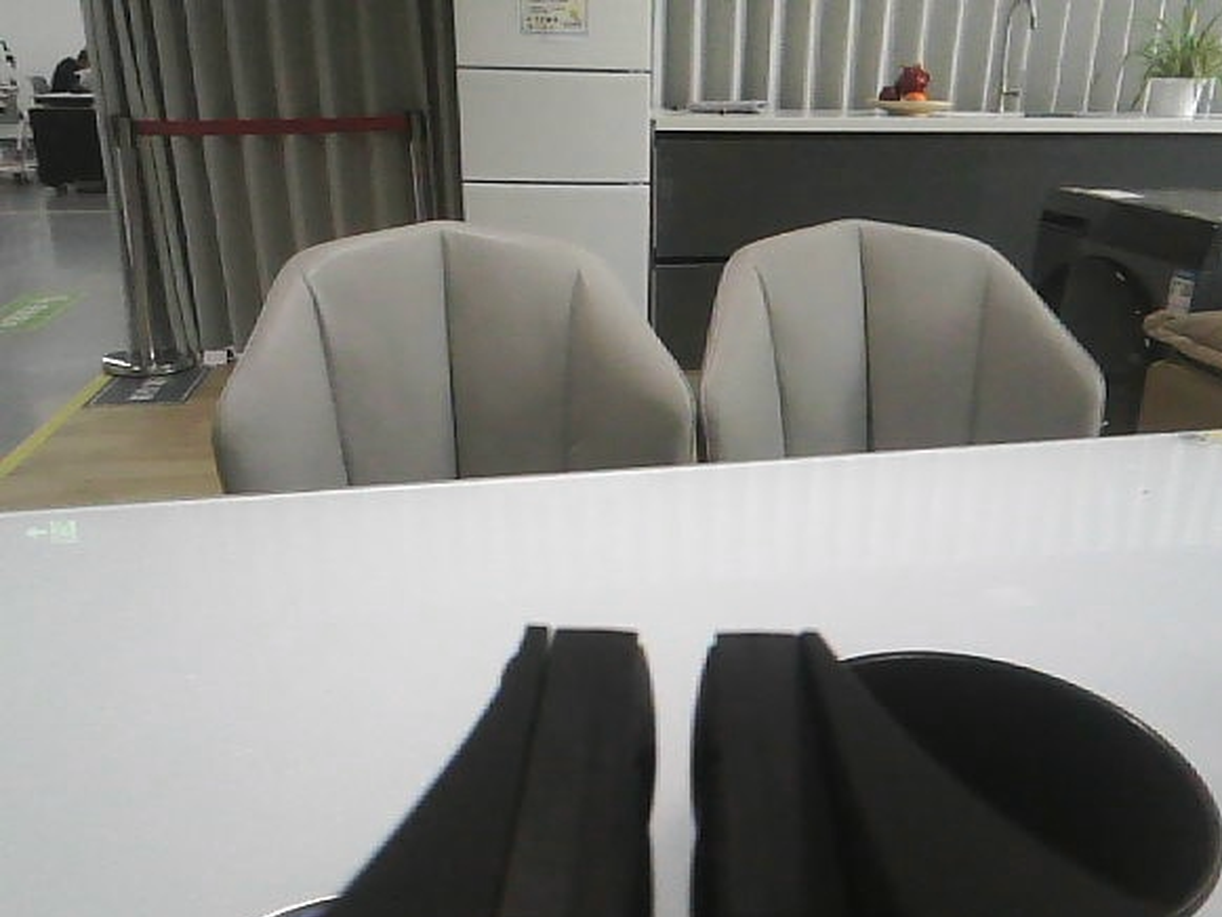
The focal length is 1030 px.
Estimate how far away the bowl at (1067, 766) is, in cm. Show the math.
Physical size ≈ 14.7 cm
Opposite edges: (899, 653), (1221, 867)
Size in the image = √((1221 - 899)² + (867 - 653)²) = 387 px
Depth = focal length × physical size / size in the image = 1030 × 14.7 / 387 = 39.1 cm
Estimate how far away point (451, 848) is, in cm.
7.7
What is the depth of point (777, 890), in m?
0.082
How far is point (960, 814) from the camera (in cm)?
7.9
